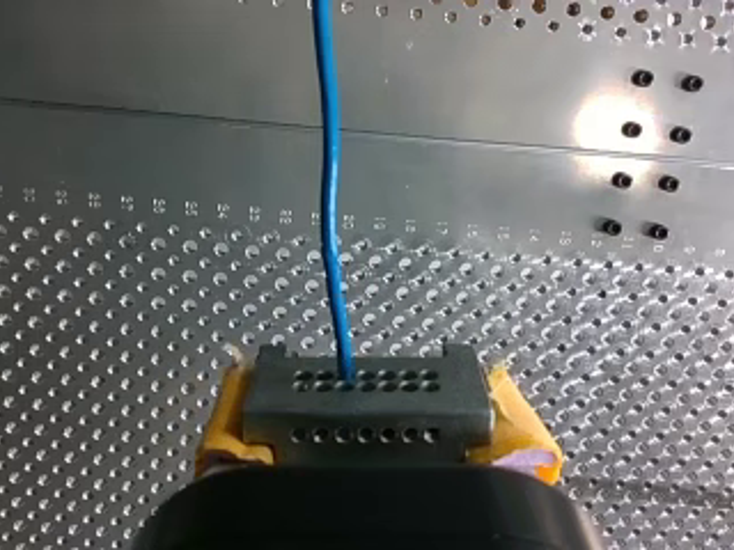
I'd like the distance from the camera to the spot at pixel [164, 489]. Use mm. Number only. 493
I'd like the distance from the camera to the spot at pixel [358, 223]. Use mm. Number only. 442
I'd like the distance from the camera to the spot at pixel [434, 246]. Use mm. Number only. 447
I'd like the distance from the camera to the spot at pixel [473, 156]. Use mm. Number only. 431
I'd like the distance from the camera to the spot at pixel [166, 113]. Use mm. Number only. 420
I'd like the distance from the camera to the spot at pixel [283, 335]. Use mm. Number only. 462
